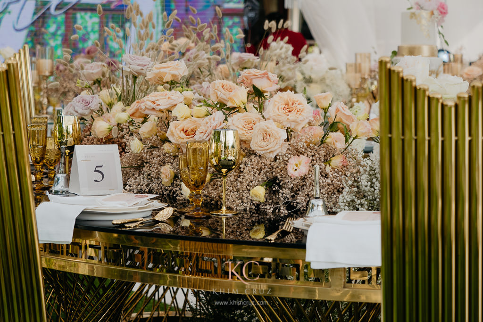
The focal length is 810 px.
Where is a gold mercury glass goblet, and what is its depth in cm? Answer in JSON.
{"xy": [224, 160], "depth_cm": 197.6}
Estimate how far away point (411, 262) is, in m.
1.59
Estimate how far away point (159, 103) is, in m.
2.20
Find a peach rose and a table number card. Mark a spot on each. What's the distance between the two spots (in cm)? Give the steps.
Peach rose: at (288, 110), depth ≈ 206.8 cm
Table number card: at (96, 170), depth ≈ 218.2 cm
Gap across the image ≈ 53.3 cm
Depth gap = 218.2 − 206.8 = 11.4 cm
Distance = √(gap across the image² + depth gap²) = √(53.3² + 11.4²) = 54.5 cm
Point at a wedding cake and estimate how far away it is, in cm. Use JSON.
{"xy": [418, 34], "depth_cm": 345.6}
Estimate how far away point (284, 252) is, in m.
1.72
